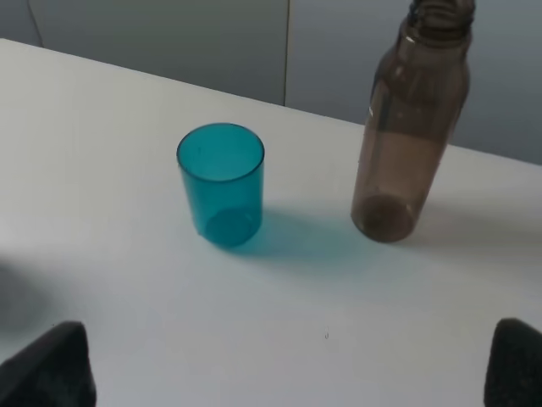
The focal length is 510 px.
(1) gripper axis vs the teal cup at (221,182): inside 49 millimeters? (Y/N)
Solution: N.
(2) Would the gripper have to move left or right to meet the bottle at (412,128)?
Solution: Right.
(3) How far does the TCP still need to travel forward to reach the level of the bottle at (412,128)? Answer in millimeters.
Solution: About 247 millimeters.
